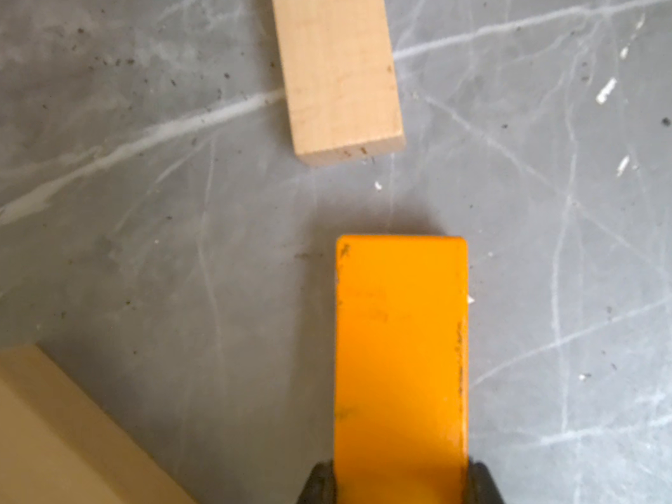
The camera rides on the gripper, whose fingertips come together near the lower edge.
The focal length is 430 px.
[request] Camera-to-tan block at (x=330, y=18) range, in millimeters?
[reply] Estimated at 93mm.
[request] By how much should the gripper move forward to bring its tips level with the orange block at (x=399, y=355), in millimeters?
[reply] Still 6mm.
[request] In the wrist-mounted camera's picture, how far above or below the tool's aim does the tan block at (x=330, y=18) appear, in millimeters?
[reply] Target offset 88mm up.
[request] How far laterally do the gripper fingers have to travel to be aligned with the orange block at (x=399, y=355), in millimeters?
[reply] Roughly 2mm to the right.
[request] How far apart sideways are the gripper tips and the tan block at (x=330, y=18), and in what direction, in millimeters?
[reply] I'd say 13mm to the left.
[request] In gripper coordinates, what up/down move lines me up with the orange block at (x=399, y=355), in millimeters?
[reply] It's 30mm up in the gripper's frame.
